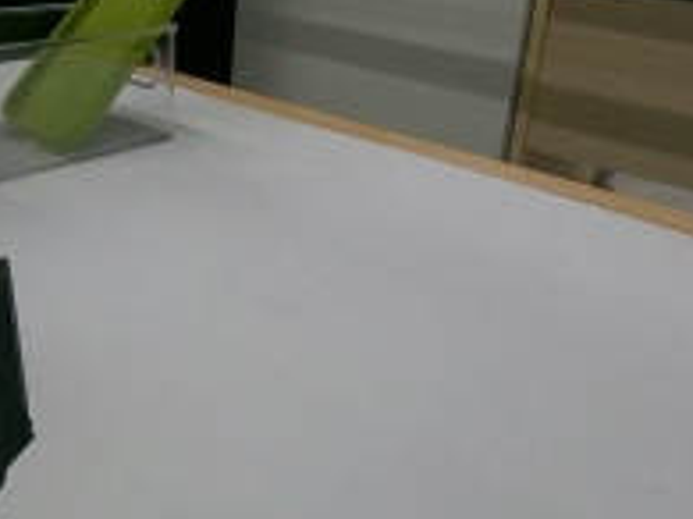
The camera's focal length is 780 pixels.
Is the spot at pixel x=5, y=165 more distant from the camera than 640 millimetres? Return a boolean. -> False
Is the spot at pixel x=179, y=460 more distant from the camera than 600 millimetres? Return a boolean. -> False
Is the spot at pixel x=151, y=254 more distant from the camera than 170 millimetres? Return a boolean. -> True
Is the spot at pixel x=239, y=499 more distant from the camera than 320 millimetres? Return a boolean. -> False
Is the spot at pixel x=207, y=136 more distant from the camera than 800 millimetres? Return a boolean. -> False
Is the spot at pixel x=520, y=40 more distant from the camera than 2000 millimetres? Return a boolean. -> False
